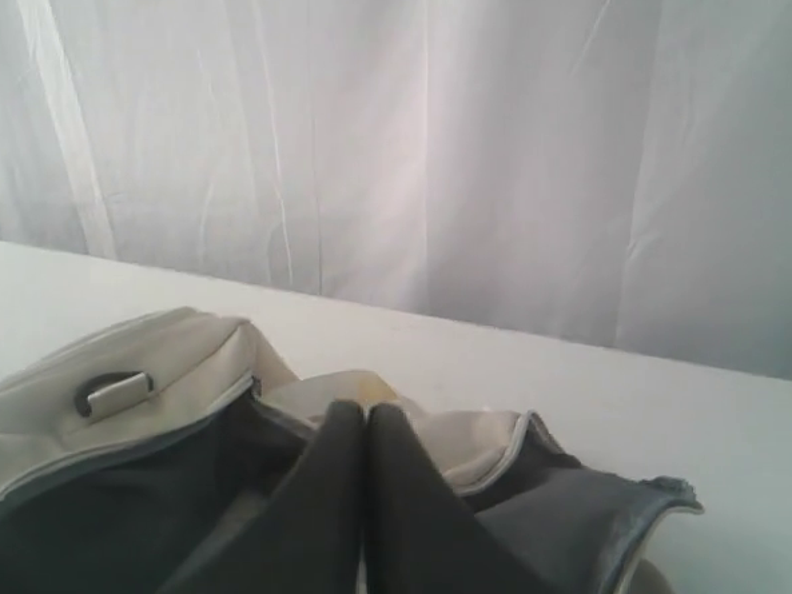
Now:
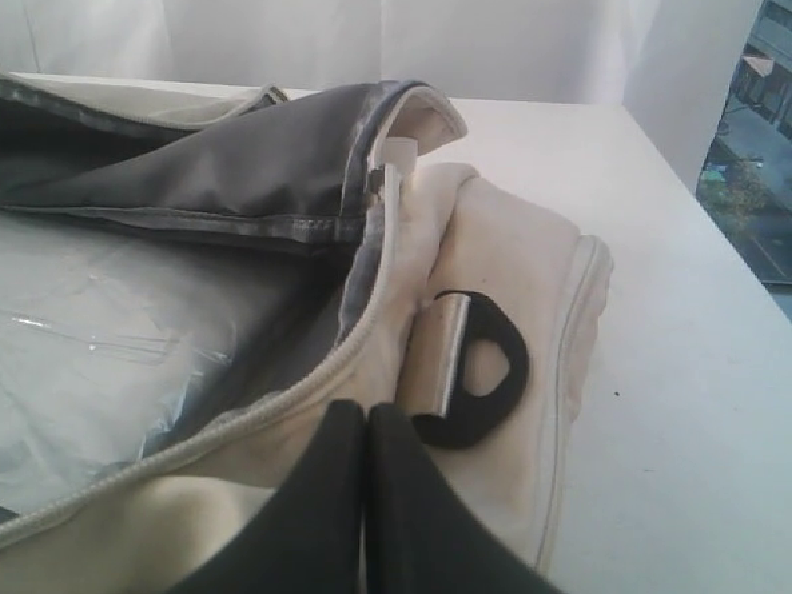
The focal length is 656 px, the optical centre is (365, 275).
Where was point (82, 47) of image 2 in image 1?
[356, 272]
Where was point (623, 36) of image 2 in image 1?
out of view
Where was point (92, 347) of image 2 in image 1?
out of view
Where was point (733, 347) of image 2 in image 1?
out of view
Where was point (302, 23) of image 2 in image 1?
[546, 276]
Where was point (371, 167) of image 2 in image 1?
out of view
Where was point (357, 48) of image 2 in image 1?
[595, 302]
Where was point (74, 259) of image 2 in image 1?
out of view
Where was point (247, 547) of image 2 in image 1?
on the gripper
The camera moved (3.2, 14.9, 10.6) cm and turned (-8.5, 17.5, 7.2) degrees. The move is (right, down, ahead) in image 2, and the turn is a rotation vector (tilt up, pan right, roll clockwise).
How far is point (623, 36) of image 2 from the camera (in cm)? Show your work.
Same point in image 1: out of view, so can't triangulate
Depth by eye ≈ 74.3 cm
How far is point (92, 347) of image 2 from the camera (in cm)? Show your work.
Same point in image 1: out of view, so can't triangulate
Depth by eye ≈ 25.7 cm
